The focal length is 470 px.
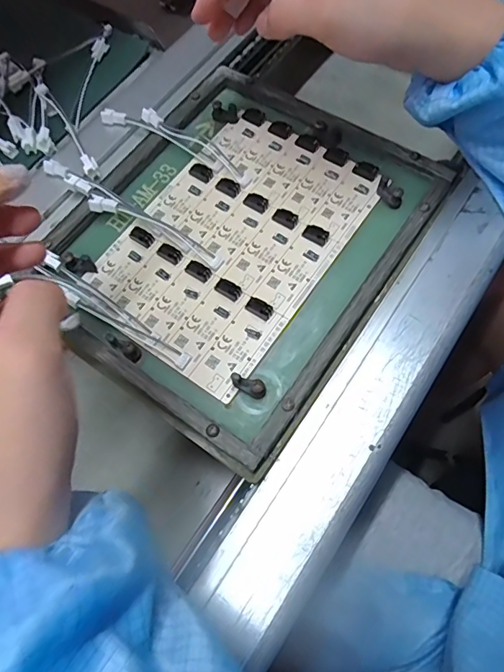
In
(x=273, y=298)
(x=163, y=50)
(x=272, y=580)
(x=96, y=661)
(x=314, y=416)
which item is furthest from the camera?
(x=163, y=50)

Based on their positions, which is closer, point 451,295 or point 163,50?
point 451,295

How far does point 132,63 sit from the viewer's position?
15.26 inches

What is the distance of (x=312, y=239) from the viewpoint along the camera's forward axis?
310 millimetres

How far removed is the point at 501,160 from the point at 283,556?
0.27 m

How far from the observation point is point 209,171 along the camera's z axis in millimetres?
333

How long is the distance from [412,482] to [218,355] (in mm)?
288

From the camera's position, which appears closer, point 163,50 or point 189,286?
point 189,286

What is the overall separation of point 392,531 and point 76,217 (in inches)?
14.18

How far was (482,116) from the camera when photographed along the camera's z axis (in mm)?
265

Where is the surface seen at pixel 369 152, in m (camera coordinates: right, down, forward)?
(0.084, -0.131, 0.334)

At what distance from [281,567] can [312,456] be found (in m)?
0.06

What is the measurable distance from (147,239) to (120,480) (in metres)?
0.18

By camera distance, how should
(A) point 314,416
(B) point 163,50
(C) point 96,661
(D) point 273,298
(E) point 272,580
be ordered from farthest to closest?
(B) point 163,50 > (D) point 273,298 > (A) point 314,416 > (E) point 272,580 > (C) point 96,661

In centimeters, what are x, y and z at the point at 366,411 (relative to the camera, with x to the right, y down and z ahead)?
(6.3, 4.1, 25.5)

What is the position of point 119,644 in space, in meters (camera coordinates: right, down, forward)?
(-0.044, 0.103, 0.156)

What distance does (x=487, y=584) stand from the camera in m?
0.32

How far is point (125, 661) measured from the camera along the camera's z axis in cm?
15.1

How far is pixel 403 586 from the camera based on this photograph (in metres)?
0.39

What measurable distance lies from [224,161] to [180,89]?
8.0cm

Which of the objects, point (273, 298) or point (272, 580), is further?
point (273, 298)

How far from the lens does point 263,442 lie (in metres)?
0.25

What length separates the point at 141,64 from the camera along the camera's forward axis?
1.272 ft
